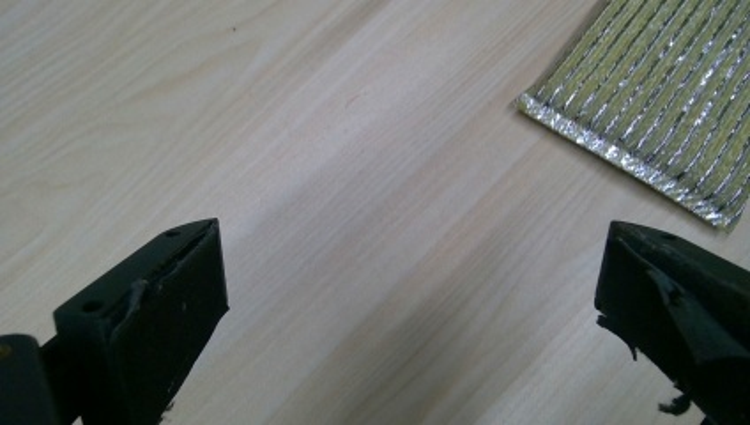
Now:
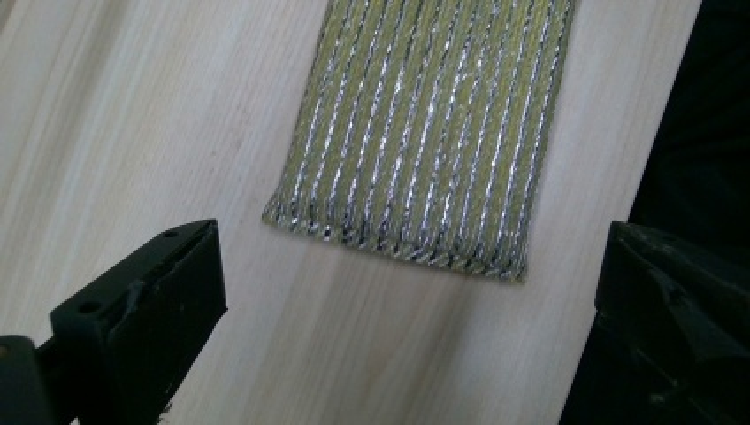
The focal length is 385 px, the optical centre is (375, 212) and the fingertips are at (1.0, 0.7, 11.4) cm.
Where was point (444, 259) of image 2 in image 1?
[663, 183]
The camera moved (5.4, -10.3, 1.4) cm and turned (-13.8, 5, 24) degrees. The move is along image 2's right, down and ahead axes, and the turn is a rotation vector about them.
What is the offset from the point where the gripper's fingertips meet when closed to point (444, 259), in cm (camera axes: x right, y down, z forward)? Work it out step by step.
In image 1: (663, 183)
Lens distortion: small
With the camera's turn undone = (663, 183) rotated by (13.8, -5, -24) degrees = (580, -21)
Parallax in y = -21 - 259 = -280 px
Pixels from centre = -21 - 212 = -233 px
Depth = (focal length × move down - pixels from centre × move ahead) / parallax = (385 × (-10.3) - (-233) × 1.4) / (-280) = (-3965.5 - (-326.2)) / (-280) = -3639.3 / (-280) = 13.0 cm
Right of the camera = (x - centre x) × depth / focal length = (444 - 375) × 13.0 / 385 = 2.3 cm
Down from the camera = (y - centre y) × depth / focal length = (259 - 212) × 13.0 / 385 = 1.6 cm
From the fingertips = (right, down, depth) - fingertips = (2.3, 1.6, 13.0) - (1.0, 0.7, 11.4) = (1.3, 0.9, 1.6) cm
Between the fingers? maybe
